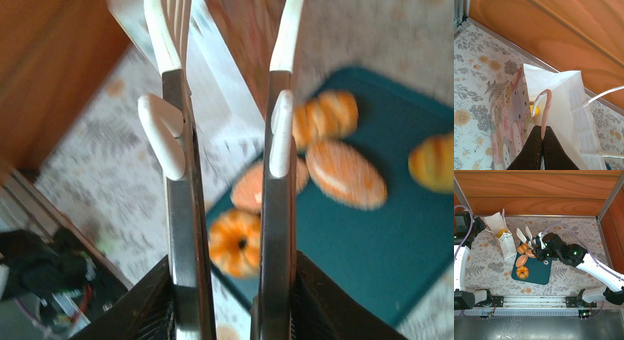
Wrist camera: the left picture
- Sideways, where's the tray near <396, 261> compared to the fingertips? Answer in millimeters.
- Centering the tool tip on the tray near <396, 261> calls for a sideways translation of 201 mm to the right.
- Distance between end-effector fingertips and the pumpkin bun near <237, 245>? Answer in millimeters.
- From the fingertips, the distance to the pumpkin bun near <237, 245> comes to 278 mm.
- What forward distance along the gripper's pointing direction separates the fingertips from the tray near <396, 261>? Answer in millimeters.
- Moving straight along its axis, the tool tip reaches the level of the tray near <396, 261> after 175 mm.
